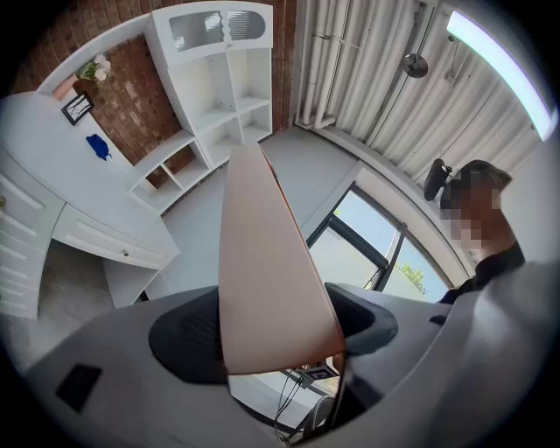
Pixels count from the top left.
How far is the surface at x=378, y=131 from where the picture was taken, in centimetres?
116.5 centimetres
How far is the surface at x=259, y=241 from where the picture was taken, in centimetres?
11.2 centimetres
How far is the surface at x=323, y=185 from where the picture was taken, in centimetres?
124.3 centimetres
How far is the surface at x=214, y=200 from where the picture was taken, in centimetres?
114.6 centimetres
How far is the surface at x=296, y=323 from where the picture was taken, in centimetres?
7.1 centimetres
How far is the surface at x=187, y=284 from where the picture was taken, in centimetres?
86.3 centimetres
